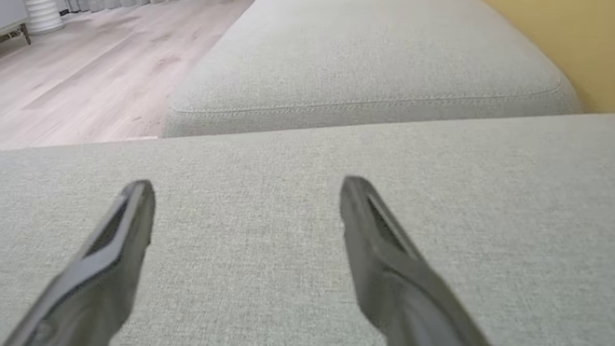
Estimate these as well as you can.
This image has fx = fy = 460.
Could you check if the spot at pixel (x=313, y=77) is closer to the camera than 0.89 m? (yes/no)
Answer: Yes
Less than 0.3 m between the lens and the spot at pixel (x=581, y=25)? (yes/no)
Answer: No
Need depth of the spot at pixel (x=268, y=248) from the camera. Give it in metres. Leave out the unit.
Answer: 0.275
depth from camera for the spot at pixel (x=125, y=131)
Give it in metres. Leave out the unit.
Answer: 1.414
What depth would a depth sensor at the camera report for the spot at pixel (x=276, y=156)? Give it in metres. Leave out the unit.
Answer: 0.387
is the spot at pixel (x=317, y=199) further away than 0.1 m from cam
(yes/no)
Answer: Yes
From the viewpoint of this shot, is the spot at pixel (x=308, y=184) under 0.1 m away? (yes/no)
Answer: No
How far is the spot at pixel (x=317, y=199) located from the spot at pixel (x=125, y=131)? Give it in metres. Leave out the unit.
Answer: 1.256
